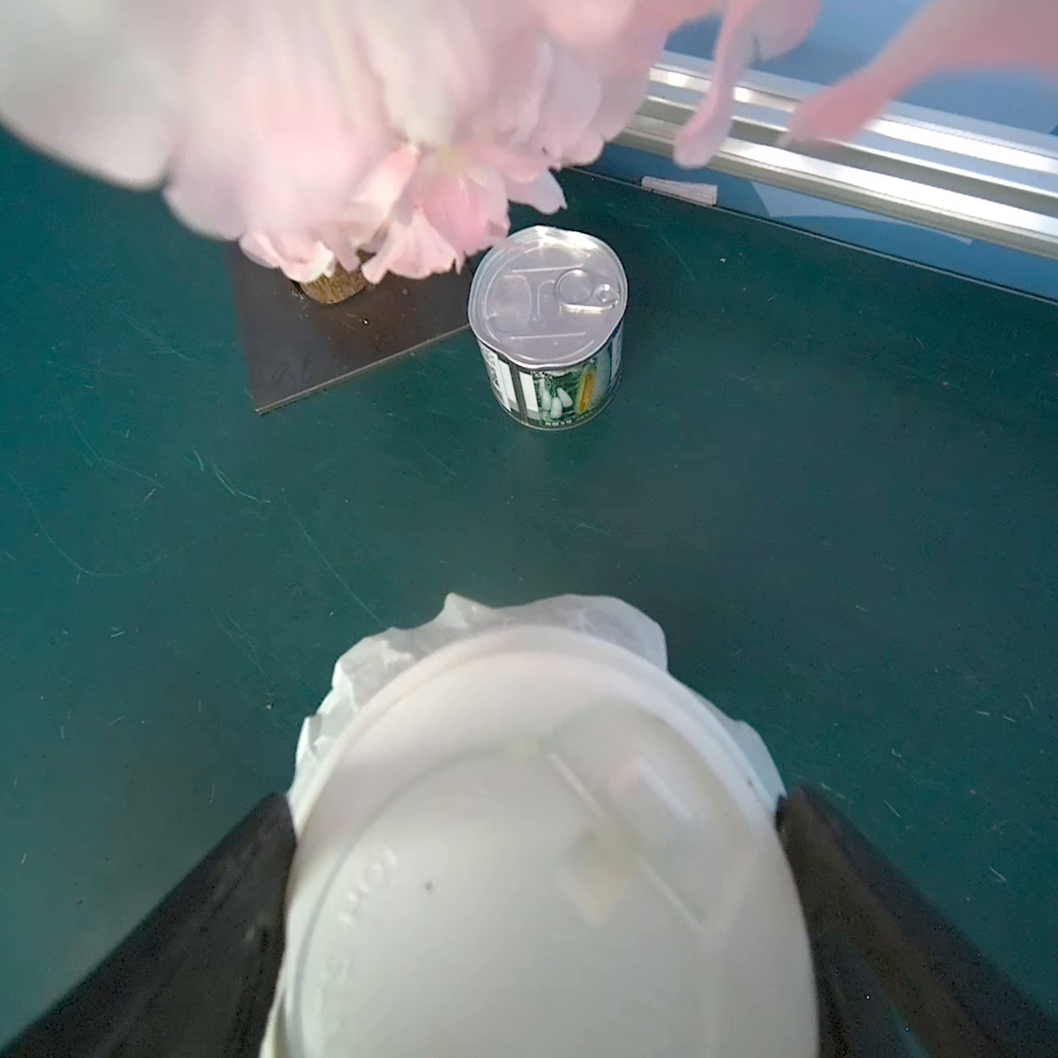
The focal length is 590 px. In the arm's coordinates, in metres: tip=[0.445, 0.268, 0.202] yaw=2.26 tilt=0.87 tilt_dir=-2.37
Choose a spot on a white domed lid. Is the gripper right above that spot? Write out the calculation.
White domed lid: at (529, 924)
Going straight down, the gripper lands at: (527, 846)
Gap right in the image ~ 0.001 m
Gap up in the image ~ -0.008 m
Image right, in the arm's axes = (cos(yaw), sin(yaw)) = (cos(2.26), sin(2.26)) = (-0.636, 0.772)
Image up, in the arm's axes = (-sin(yaw), cos(yaw)) = (-0.772, -0.636)
Move = gap right * image right + gap up * image up = 0.001 * (-0.636, 0.772) + (-0.008) * (-0.772, -0.636) = (0.006, 0.006) m
New position = tip + move = (0.445, 0.268) + (0.006, 0.006) = (0.451, 0.274) m
Length of the move = sqrt(0.006**2 + 0.006**2) = 0.008 m
Lined up (within 0.02 m)? 0.008 < 0.02, so yes
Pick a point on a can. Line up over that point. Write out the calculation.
Can: at (547, 338)
Going straight down, the gripper lands at: (527, 846)
Gap right in the image ~ -0.003 m
Gap up in the image ~ 0.189 m
Image right, in the arm's axes = (cos(yaw), sin(yaw)) = (cos(2.26), sin(2.26)) = (-0.636, 0.772)
Image up, in the arm's axes = (-sin(yaw), cos(yaw)) = (-0.772, -0.636)
Move = gap right * image right + gap up * image up = -0.003 * (-0.636, 0.772) + 0.189 * (-0.772, -0.636) = (-0.144, -0.123) m
New position = tip + move = (0.445, 0.268) + (-0.144, -0.123) = (0.301, 0.145) m
Length of the move = sqrt((-0.144)**2 + (-0.123)**2) = 0.189 m
Lined up to begin with (within 0.02 m)? 0.189 >= 0.02, so no
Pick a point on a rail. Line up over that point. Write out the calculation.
Rail: at (1008, 182)
Going straight down, the gripper lands at: (527, 846)
Gap right in the image ~ 0.231 m
Gap up in the image ~ 0.269 m
Image right, in the arm's axes = (cos(yaw), sin(yaw)) = (cos(2.26), sin(2.26)) = (-0.636, 0.772)
Image up, in the arm's axes = (-sin(yaw), cos(yaw)) = (-0.772, -0.636)
Move = gap right * image right + gap up * image up = 0.231 * (-0.636, 0.772) + 0.269 * (-0.772, -0.636) = (-0.355, 0.007) m
New position = tip + move = (0.445, 0.268) + (-0.355, 0.007) = (0.090, 0.275) m
Length of the move = sqrt((-0.355)**2 + 0.007**2) = 0.355 m
Lined up to begin with (within 0.02 m)? 0.355 >= 0.02, so no
